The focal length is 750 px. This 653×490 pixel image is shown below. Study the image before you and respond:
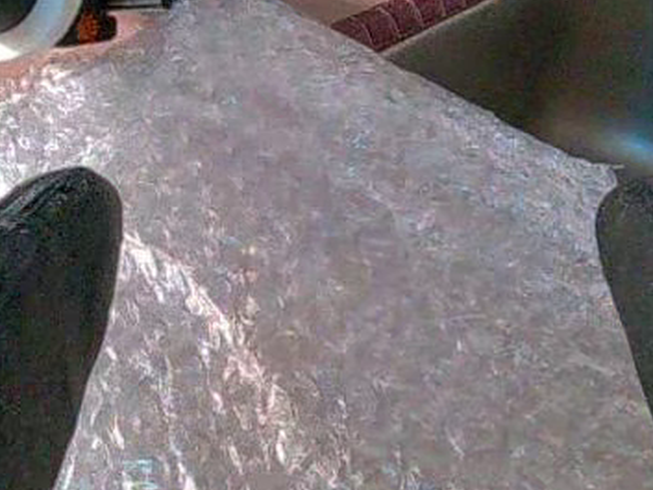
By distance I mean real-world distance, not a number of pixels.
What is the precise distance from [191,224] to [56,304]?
0.346 ft

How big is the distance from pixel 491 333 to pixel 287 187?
0.063 m

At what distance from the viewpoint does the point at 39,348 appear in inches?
2.92

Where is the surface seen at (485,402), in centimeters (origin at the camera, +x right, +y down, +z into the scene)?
(3.1, 3.0, 14.9)

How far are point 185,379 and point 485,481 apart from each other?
0.061 meters

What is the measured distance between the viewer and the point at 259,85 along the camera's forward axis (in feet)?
0.704

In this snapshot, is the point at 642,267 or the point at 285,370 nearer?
the point at 642,267

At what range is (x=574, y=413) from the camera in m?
0.148

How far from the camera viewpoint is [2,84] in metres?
0.229

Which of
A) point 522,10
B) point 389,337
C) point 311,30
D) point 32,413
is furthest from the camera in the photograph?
point 522,10

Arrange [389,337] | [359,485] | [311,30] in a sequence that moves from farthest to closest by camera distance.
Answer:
[311,30] → [389,337] → [359,485]

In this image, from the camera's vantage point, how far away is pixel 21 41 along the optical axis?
218 millimetres

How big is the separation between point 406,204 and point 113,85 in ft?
0.328

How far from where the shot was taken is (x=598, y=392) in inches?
5.92

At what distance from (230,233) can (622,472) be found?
3.84 inches

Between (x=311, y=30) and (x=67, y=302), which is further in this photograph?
(x=311, y=30)

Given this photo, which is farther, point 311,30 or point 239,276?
point 311,30

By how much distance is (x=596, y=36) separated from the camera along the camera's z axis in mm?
471

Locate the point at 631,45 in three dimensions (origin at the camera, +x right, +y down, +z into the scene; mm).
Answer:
(198, -130, 472)

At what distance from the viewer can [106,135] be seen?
0.208m

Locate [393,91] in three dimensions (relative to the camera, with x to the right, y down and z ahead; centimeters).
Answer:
(1.9, -4.4, 21.0)

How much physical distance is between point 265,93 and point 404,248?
0.068 meters

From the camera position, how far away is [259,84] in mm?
215
